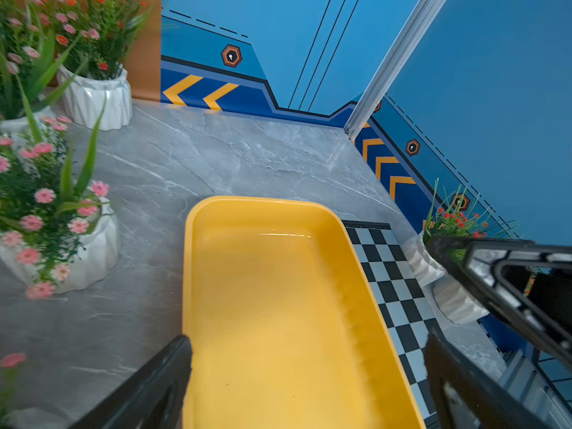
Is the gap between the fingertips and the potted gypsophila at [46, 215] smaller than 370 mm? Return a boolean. true
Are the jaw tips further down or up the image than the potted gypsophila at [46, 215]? down
